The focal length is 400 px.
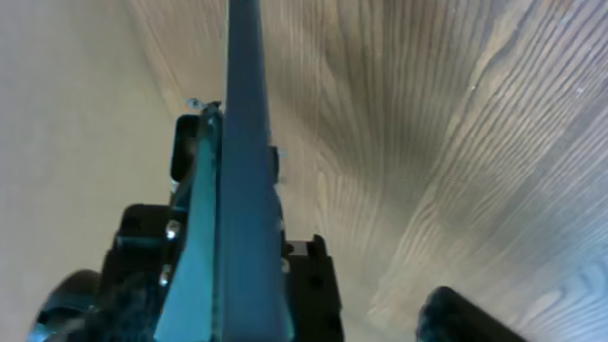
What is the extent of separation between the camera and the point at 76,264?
0.557 meters

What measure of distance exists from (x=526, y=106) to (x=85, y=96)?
0.444 metres

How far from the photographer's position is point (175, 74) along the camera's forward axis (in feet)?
1.623

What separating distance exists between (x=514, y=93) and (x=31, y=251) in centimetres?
54.2

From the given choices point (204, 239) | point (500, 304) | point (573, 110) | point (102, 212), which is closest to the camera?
point (204, 239)

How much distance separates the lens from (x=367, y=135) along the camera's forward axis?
1.293 feet

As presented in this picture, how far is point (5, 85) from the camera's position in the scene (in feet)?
1.201

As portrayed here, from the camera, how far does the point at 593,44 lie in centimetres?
23.2

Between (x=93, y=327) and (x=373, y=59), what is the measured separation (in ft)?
0.962

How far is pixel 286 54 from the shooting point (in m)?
0.367

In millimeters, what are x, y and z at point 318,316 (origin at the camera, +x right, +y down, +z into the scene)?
(6, 58, 161)

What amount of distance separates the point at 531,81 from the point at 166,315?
265 millimetres

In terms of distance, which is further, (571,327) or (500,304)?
(500,304)

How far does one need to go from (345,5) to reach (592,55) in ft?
0.537

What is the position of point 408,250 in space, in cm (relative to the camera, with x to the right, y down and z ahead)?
(13.6, 10.3, 52.2)

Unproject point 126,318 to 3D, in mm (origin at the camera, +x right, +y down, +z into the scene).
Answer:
(-35, 29, 79)

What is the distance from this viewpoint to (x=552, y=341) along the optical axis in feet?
1.667

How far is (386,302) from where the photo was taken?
696mm

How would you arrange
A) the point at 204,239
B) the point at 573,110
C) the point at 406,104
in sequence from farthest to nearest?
the point at 406,104, the point at 573,110, the point at 204,239

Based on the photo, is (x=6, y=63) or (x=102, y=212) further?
(x=102, y=212)

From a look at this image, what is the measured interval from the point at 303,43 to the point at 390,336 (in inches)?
26.86

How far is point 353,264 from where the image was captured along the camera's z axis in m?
0.649
